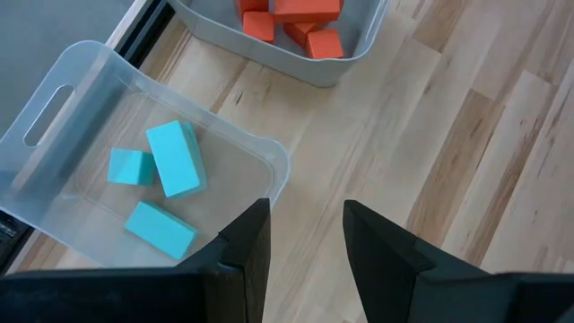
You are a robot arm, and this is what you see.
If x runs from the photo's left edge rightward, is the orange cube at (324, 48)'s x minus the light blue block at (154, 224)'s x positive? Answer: yes
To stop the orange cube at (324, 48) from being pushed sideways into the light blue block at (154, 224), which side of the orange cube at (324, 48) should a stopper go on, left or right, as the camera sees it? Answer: left
